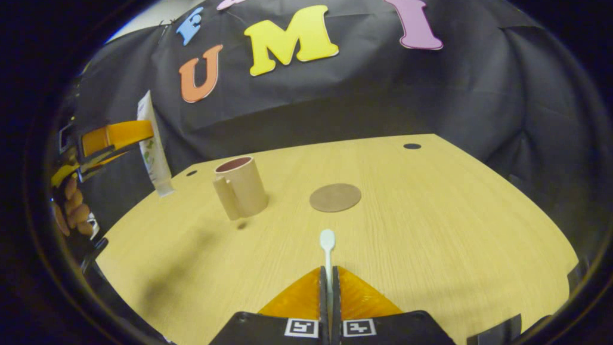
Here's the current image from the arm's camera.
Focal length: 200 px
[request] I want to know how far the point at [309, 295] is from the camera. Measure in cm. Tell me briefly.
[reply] The depth of the point at [309, 295] is 8.9 cm.
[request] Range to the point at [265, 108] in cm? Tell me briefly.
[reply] The range from the camera to the point at [265, 108] is 66.2 cm.
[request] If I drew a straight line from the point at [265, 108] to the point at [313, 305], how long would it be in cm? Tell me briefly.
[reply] The real-world distance between the point at [265, 108] and the point at [313, 305] is approximately 69.9 cm.
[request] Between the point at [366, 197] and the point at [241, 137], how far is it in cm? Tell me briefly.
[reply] The distance from the point at [241, 137] to the point at [366, 197] is 63.4 cm.
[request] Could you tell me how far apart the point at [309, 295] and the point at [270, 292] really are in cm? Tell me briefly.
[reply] The distance from the point at [309, 295] to the point at [270, 292] is 8.7 cm.
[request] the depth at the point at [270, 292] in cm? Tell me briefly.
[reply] The camera sees the point at [270, 292] at a depth of 14.9 cm.
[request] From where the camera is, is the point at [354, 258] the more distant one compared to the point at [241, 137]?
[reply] no
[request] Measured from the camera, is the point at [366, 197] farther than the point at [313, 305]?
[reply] yes
